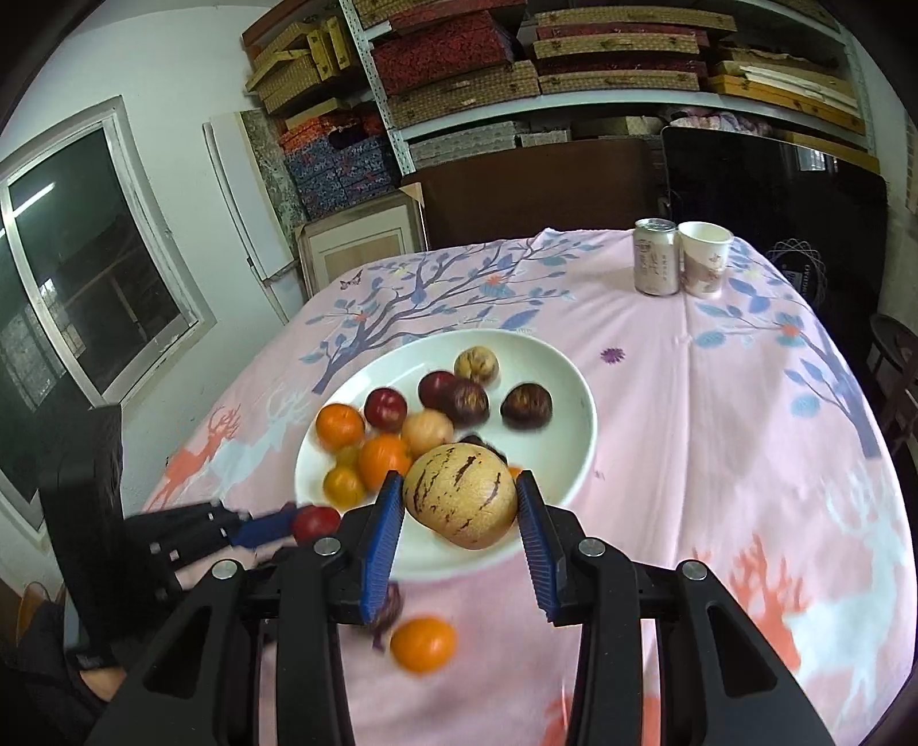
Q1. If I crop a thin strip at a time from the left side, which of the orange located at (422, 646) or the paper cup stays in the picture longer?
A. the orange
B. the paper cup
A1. B.

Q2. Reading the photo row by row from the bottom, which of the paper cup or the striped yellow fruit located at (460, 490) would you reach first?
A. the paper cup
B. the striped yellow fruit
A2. B.

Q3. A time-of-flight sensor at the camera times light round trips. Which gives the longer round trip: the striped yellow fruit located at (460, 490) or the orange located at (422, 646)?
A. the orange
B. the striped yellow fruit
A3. A.

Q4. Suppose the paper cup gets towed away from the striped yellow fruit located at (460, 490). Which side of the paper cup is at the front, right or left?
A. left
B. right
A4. B.

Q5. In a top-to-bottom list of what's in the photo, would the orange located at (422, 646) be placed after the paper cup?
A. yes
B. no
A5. A.

